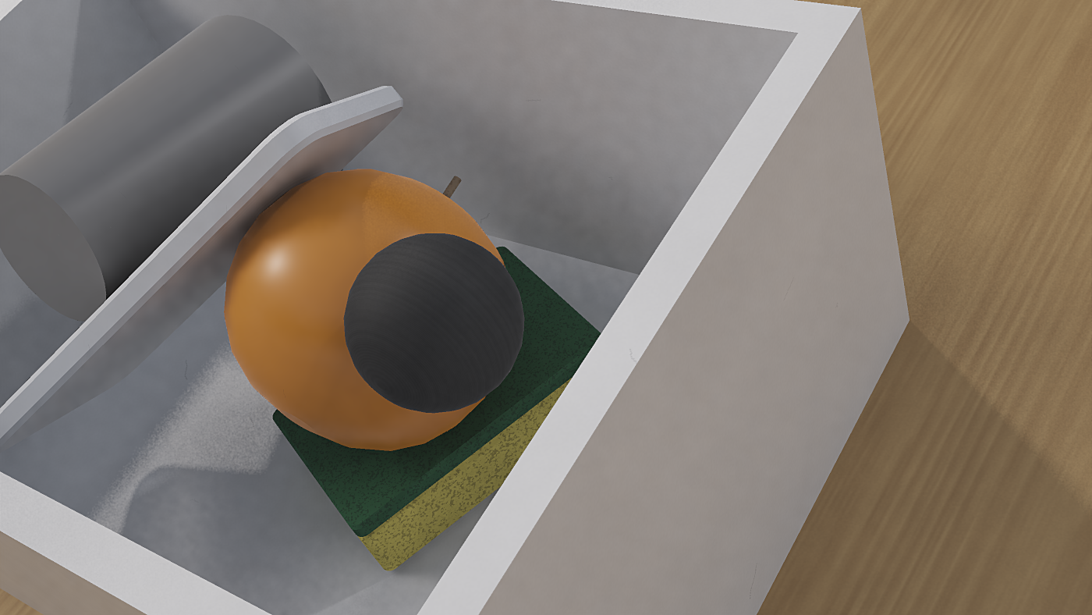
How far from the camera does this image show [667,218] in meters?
0.402

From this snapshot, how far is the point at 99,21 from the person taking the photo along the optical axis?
47.3cm

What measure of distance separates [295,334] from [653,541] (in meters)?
0.107

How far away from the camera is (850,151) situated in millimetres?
325

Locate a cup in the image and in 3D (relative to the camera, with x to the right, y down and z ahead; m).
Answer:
(146, 159), at (-0.112, -0.042, 0.364)

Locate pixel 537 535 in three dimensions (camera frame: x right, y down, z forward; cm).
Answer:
(-0.2, 4.3, 24.5)

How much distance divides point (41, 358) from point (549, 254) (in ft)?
0.647

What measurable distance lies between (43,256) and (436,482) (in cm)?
13.0

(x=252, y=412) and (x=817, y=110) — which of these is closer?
(x=817, y=110)

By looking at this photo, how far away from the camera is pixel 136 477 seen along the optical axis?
0.449 m

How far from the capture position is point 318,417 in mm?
342

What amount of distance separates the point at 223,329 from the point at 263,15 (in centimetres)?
12.0

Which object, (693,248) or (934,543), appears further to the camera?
(934,543)

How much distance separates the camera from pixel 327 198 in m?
0.339

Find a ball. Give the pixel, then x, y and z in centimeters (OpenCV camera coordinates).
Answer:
(434, 322), at (-2.5, 0.3, 28.7)

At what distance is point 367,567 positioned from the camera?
1.293 feet

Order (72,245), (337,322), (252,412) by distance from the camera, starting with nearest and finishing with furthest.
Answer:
(337,322), (72,245), (252,412)

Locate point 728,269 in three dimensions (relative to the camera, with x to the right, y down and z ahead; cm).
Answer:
(4.0, -0.8, 28.4)

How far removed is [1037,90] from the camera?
440 millimetres
